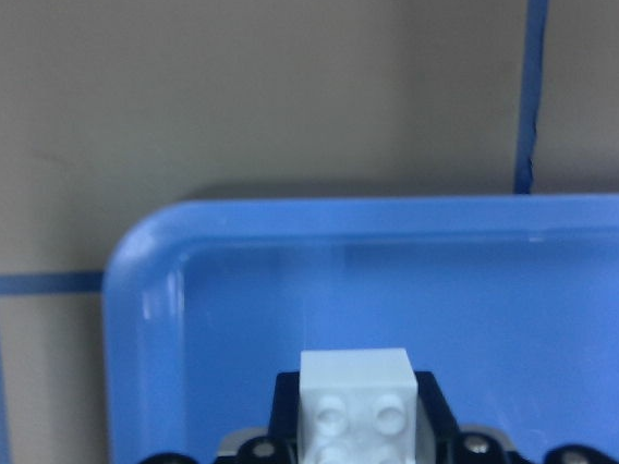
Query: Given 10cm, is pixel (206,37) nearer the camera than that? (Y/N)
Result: N
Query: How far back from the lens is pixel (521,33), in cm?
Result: The camera is 22.3cm from pixel (521,33).
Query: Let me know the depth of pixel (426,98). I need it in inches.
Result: It's roughly 8.8in from the lens.
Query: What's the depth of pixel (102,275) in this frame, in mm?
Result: I'd say 222mm.
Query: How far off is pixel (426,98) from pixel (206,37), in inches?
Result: Close to 3.9in.
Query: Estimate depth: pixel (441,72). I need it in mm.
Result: 222mm from the camera.
